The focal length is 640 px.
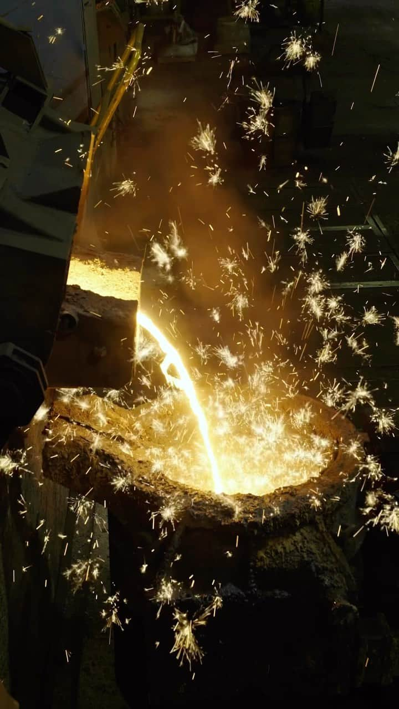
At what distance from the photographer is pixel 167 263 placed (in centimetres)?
575

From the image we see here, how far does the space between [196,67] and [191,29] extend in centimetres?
142

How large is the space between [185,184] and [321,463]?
489cm

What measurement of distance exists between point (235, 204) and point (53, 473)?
4.72 m

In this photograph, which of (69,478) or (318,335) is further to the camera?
(318,335)

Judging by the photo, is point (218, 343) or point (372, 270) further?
point (372, 270)

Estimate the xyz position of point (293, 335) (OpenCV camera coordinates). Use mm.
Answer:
(721, -142, 4875)

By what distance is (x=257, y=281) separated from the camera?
551 centimetres

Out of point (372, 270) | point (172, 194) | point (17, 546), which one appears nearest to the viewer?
point (17, 546)

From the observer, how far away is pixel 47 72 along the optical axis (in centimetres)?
390

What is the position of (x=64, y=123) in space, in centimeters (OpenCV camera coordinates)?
(-44, -75, 206)

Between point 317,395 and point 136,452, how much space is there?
1.86 metres

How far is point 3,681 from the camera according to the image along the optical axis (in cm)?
188

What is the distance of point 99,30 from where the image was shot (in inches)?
223

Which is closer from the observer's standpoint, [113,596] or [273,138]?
[113,596]

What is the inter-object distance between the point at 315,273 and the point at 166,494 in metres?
3.66

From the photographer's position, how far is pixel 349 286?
213 inches

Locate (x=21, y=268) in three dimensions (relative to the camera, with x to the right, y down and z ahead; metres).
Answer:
(-0.44, -0.21, 1.57)

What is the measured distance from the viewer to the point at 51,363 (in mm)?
1796

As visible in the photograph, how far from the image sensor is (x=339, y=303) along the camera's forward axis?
5.22 metres

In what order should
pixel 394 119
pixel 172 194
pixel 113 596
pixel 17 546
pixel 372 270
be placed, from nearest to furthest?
pixel 17 546
pixel 113 596
pixel 372 270
pixel 172 194
pixel 394 119

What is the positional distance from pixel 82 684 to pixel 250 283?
11.6 ft

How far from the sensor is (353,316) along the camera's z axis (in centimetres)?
506
